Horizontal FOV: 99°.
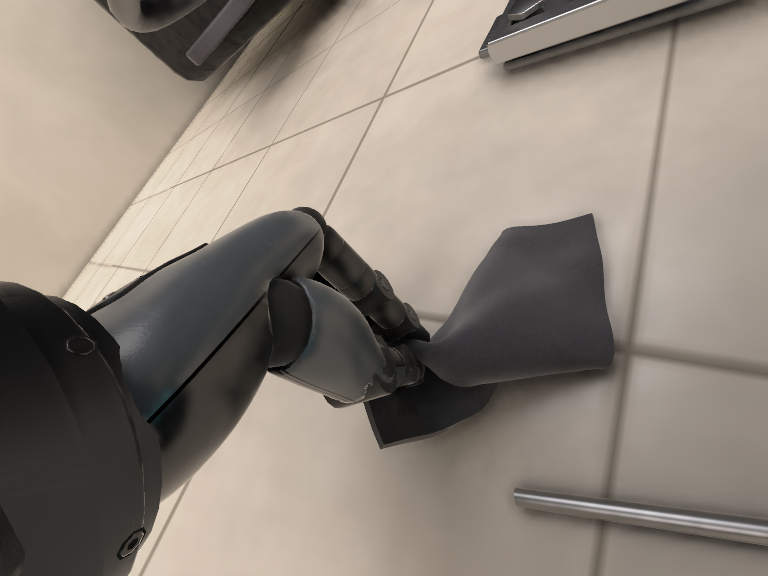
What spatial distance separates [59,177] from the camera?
1.384 meters

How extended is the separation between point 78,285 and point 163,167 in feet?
2.042

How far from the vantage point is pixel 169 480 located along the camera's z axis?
0.197ft

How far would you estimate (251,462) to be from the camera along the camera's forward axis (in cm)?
27.8

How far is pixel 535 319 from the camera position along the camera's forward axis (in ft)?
0.540

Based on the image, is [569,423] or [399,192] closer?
[569,423]

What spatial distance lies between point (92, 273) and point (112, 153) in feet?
2.059

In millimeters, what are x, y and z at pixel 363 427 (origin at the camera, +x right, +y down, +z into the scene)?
(-14, 98, 230)

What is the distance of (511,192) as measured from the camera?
0.253 meters

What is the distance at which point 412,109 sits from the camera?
0.406 metres

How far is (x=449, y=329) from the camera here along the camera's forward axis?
0.624 ft

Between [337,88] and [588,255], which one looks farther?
[337,88]

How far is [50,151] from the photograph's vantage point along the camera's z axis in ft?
4.457

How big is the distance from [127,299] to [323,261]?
0.257 ft

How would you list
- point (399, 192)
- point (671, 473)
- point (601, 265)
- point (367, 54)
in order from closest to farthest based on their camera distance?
1. point (671, 473)
2. point (601, 265)
3. point (399, 192)
4. point (367, 54)

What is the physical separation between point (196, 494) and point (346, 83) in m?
0.643

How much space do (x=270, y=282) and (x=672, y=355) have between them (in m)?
0.180

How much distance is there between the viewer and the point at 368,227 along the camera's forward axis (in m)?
0.341

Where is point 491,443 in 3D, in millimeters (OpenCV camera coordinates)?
(59, 85, 178)

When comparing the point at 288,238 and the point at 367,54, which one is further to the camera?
the point at 367,54

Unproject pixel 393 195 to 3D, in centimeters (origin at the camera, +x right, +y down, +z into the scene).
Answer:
(1.0, -9.7, 34.3)

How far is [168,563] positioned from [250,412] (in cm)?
13.4

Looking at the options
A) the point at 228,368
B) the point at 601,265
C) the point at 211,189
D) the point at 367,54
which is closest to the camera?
the point at 228,368
